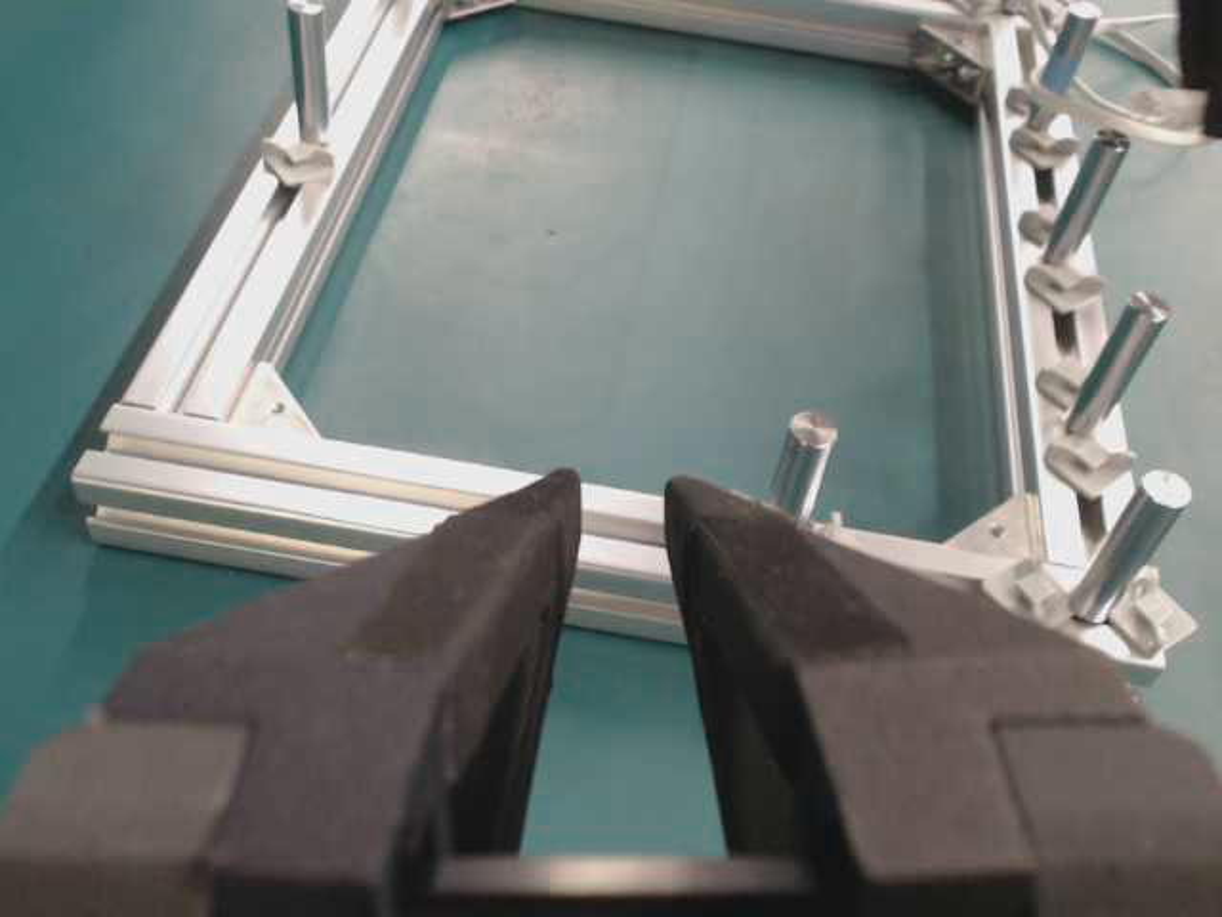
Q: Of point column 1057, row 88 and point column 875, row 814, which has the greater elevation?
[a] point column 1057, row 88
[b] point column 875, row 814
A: [b]
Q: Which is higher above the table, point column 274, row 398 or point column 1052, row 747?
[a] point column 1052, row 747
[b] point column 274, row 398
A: [a]
